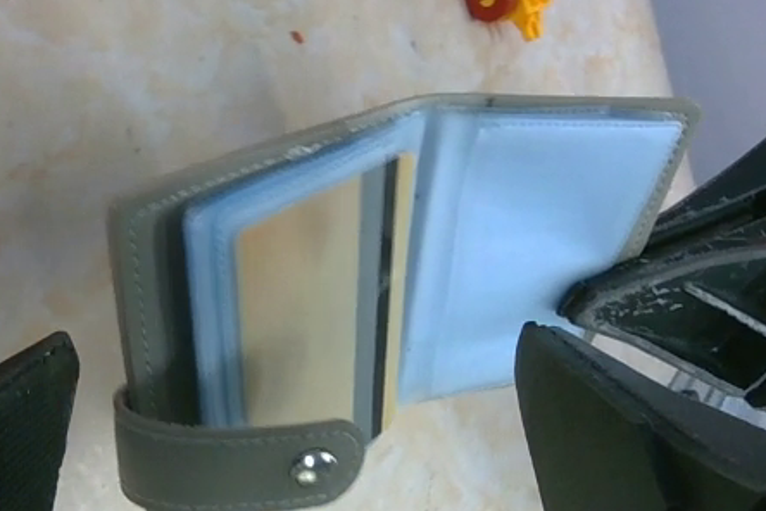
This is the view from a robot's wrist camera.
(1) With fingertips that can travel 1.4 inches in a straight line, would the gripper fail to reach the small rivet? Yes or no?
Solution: No.
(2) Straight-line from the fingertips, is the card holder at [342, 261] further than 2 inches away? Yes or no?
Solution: No.
